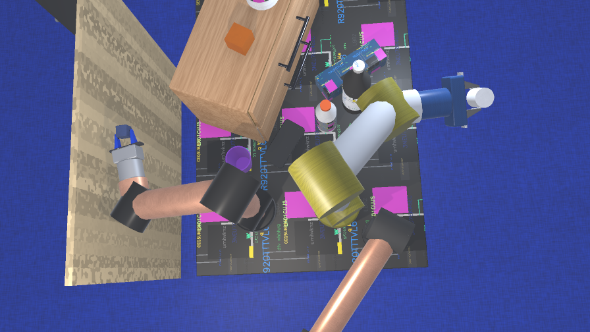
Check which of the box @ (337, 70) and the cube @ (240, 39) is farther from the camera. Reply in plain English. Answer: The box is further away.
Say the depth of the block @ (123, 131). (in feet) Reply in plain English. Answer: Maybe 4.7 feet.
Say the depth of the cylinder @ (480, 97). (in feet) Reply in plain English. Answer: 4.1 feet or so.
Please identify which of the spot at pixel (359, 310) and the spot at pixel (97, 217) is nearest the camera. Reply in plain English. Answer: That's the spot at pixel (97, 217).
